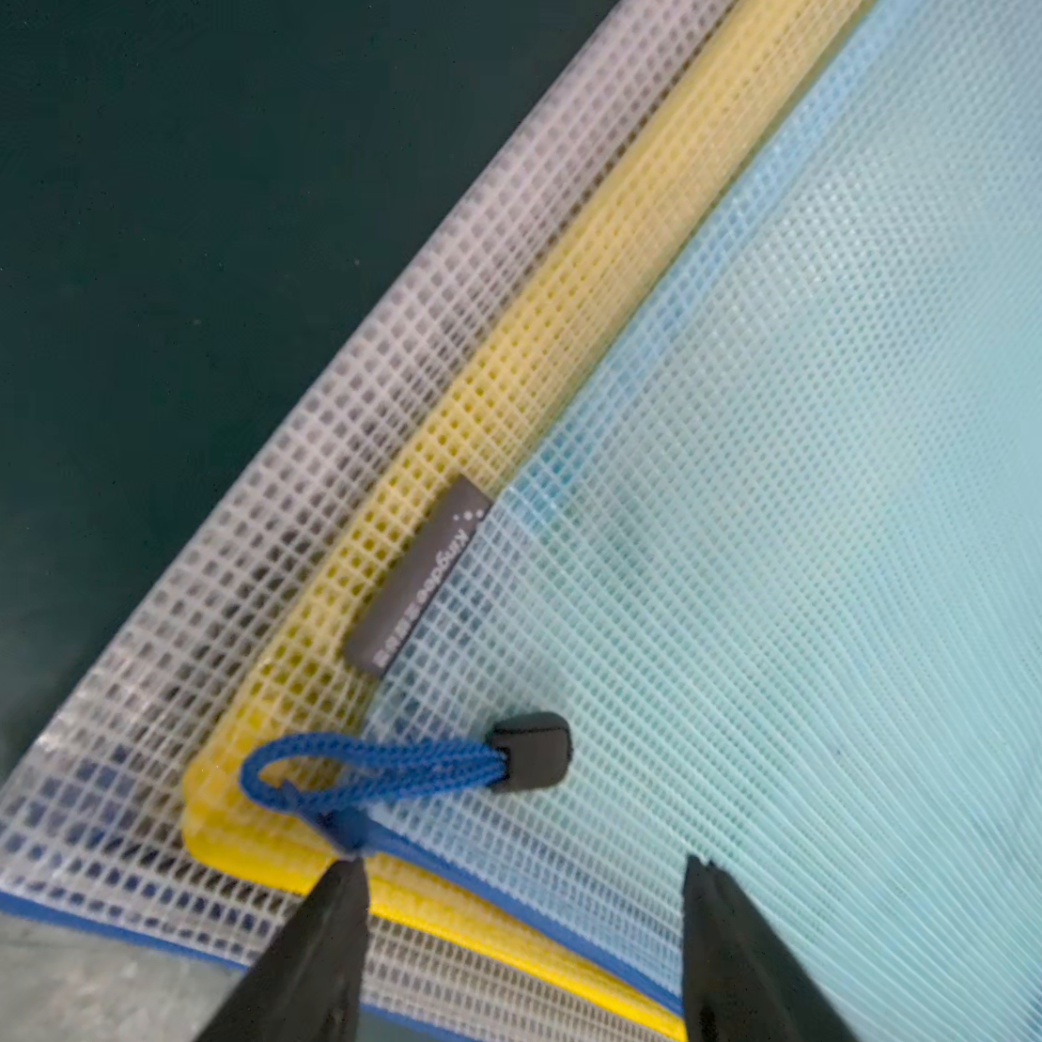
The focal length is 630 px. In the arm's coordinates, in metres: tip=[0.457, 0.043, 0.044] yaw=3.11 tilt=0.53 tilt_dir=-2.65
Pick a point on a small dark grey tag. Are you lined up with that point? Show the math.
Small dark grey tag: at (386, 624)
Where the gripper would land: (479, 824)
Gap right in the image ≈ -0.014 m
Gap up in the image ≈ 0.038 m
Image right, in the arm's axes = (cos(yaw), sin(yaw)) = (cos(3.11), sin(3.11)) = (-1.000, 0.032)
Image up, in the arm's axes = (-sin(yaw), cos(yaw)) = (-0.032, -1.000)
Move = gap right × image right + gap up × image up = -0.014 × (-1.000, 0.032) + 0.038 × (-0.032, -1.000) = (0.013, -0.038) m
New position = tip + move = (0.457, 0.043) + (0.013, -0.038) = (0.470, 0.005) m
Length of the move = √(0.013² + (-0.038)²) = 0.040 m
Lined up (within 0.02 m)? 0.040 ≥ 0.02, so no
